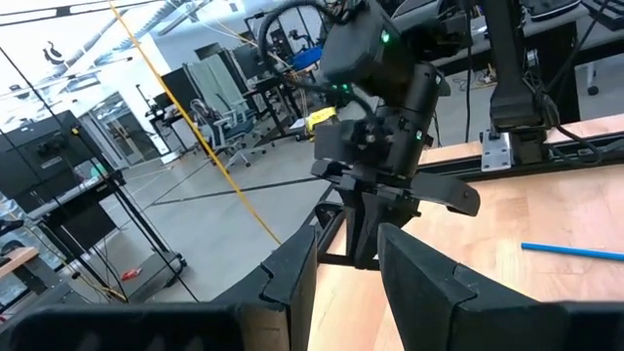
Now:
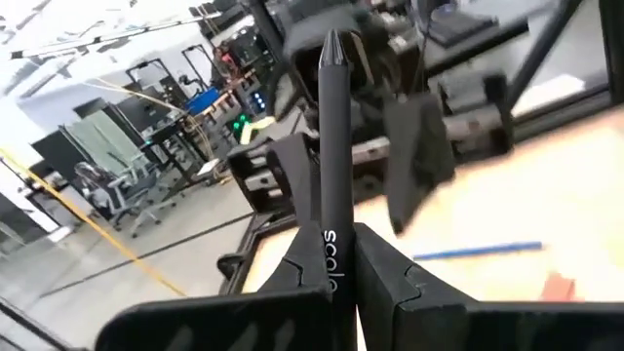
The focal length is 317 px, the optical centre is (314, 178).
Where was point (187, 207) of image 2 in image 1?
[276, 156]
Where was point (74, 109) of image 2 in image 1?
[195, 50]
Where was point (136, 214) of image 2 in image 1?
[230, 153]
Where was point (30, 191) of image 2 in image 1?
[154, 117]
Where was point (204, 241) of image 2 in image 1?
[286, 190]
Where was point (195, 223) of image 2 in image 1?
[280, 173]
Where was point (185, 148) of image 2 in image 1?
[283, 101]
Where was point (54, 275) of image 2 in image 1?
[161, 190]
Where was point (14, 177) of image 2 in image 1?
[143, 103]
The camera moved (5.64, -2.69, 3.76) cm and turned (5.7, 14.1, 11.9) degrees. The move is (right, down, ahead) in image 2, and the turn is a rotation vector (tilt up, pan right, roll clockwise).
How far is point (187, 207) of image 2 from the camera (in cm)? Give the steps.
In image 1: (276, 156)
Lens distortion: small
With the camera's turn undone = (276, 156) rotated by (-5.7, -14.1, -11.9) degrees = (193, 204)
Shift in x = 193 - 187 = 6 px, too small to triangulate
Depth: about 408.0 cm
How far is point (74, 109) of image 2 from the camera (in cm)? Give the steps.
In image 1: (195, 50)
Lens distortion: small
With the camera's turn undone = (195, 50) rotated by (-5.7, -14.1, -11.9) degrees = (76, 108)
Shift in x = 76 - 74 = 2 px, too small to triangulate
Depth: about 472.2 cm
